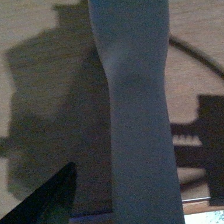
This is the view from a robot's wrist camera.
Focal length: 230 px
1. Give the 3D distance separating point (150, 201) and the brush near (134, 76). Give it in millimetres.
49 mm
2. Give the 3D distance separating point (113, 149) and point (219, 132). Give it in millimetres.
82 mm
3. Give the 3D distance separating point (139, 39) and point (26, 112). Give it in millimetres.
102 mm
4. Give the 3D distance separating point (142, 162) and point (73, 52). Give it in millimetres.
111 mm
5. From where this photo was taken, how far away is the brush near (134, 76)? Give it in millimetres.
95 mm
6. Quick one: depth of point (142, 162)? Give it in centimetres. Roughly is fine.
8 cm
